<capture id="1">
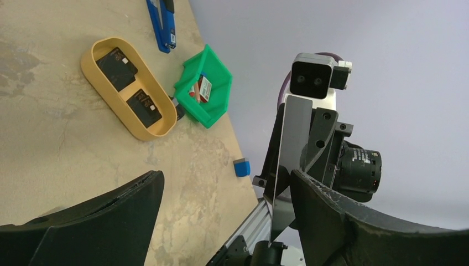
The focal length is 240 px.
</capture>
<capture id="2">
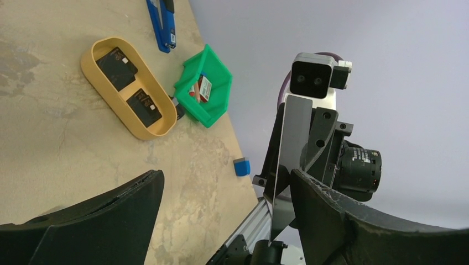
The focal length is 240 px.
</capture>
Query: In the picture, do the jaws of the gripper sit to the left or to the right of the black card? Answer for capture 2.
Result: right
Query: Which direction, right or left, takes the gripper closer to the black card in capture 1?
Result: left
